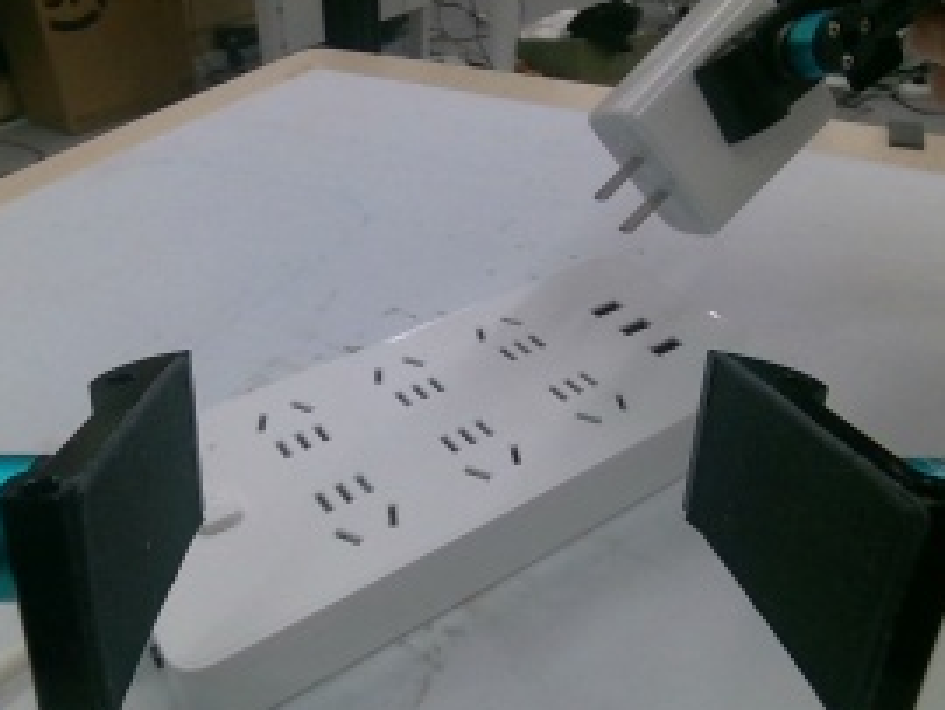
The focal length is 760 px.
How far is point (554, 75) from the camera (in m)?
2.177
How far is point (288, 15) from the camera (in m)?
2.106
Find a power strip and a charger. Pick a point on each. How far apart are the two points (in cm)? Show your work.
Power strip: pixel (432, 456), depth ≈ 22.1 cm
Charger: pixel (701, 176), depth ≈ 20.8 cm
Offset in the image plane ≈ 10.7 cm
Depth offset = 22.1 - 20.8 = 1.3 cm
Straight-line distance = √(offset in the image plane² + depth offset²) = √(10.7² + 1.3²) = 10.8 cm
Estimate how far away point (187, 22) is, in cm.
257.5
